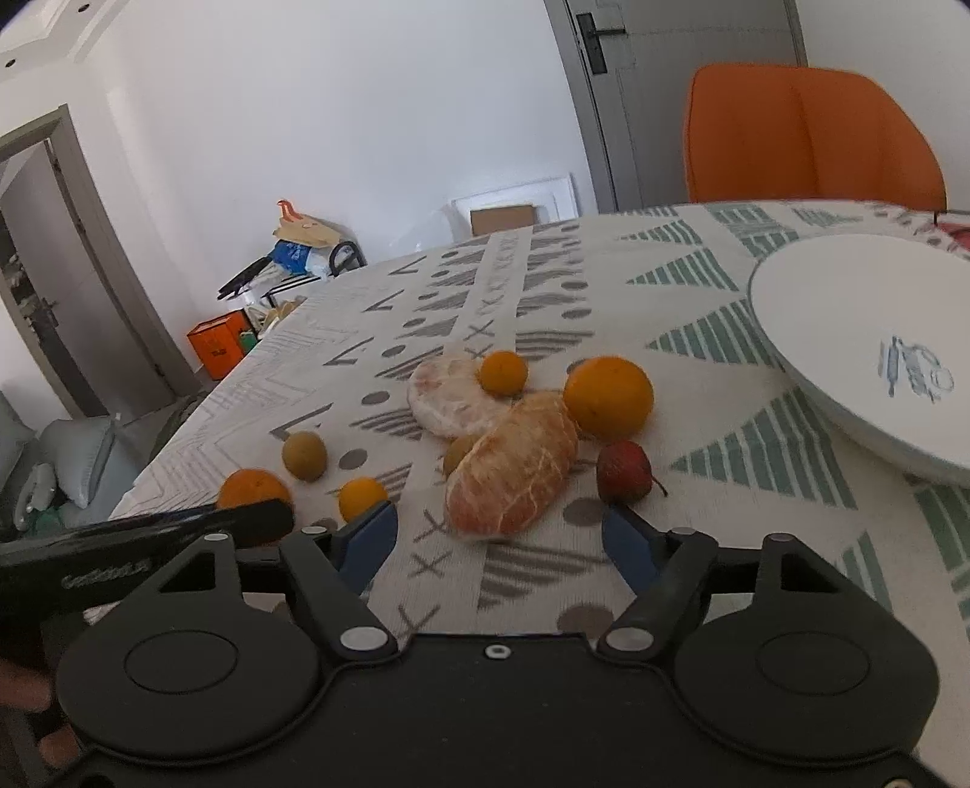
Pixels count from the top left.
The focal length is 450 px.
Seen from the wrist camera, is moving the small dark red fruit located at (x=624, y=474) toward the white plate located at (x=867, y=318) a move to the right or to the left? right
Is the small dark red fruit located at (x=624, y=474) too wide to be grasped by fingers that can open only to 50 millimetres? no
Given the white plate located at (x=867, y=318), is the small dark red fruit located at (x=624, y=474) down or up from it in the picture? down
